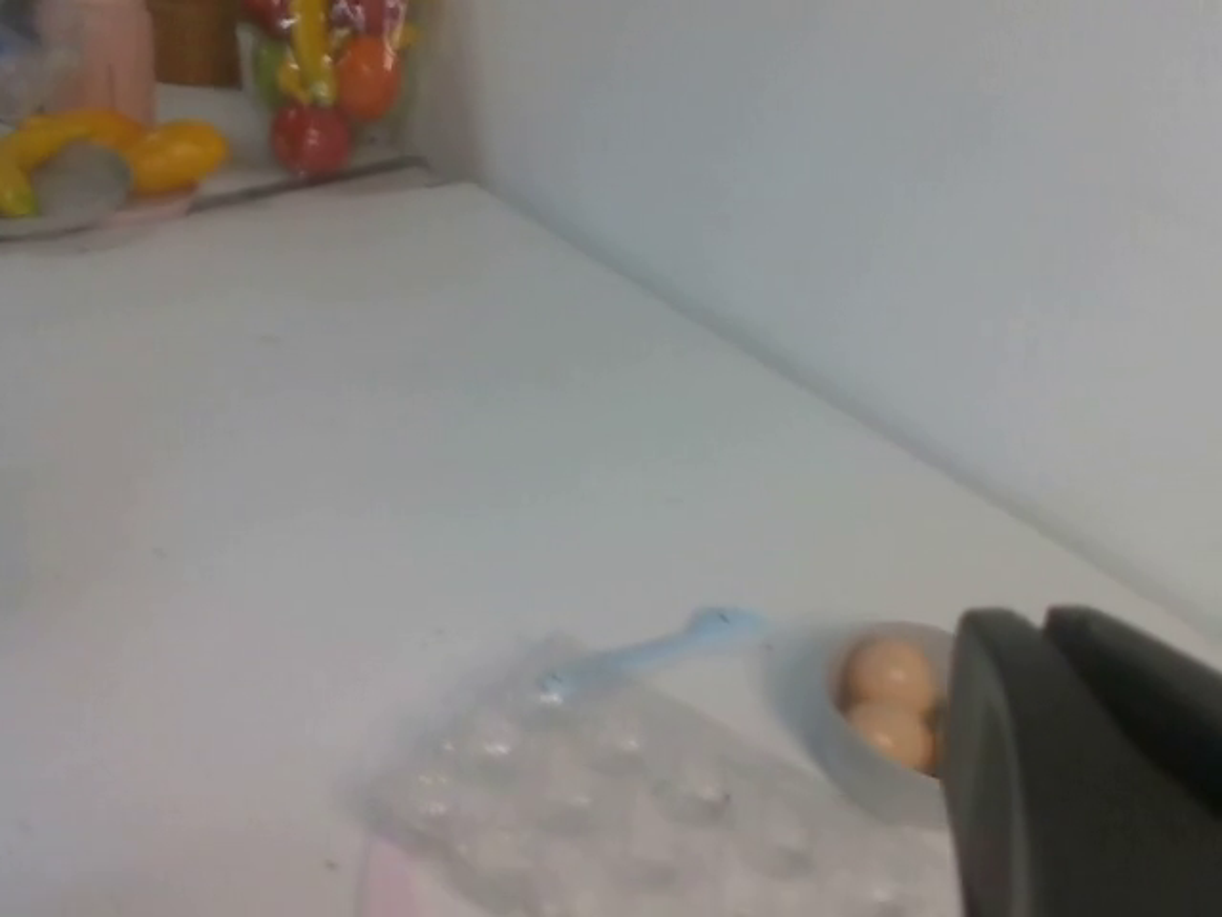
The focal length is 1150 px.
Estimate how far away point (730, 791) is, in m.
0.572
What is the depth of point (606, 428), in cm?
85.8
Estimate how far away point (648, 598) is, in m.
0.693
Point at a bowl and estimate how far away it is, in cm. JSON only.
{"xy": [898, 793], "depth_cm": 55.8}
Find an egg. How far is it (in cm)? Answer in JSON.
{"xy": [898, 734], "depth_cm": 57.1}
